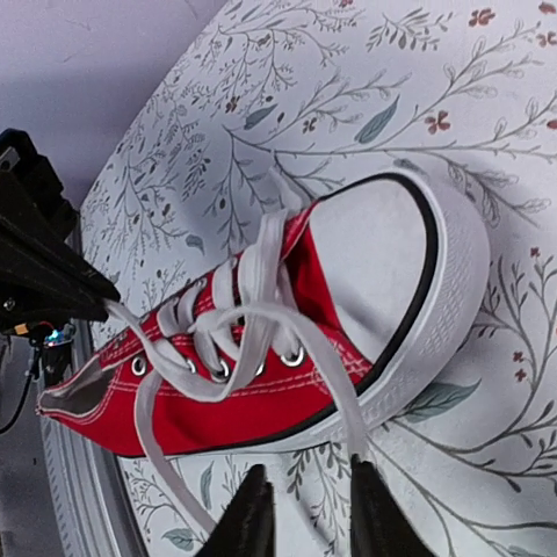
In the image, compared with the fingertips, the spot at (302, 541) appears lower.
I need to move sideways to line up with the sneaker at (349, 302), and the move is 0.5 inches right.
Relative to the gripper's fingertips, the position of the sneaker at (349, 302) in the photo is higher.
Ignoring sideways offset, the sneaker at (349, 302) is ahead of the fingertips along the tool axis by 1.8 inches.
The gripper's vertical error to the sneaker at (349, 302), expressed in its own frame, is 1.1 inches up.
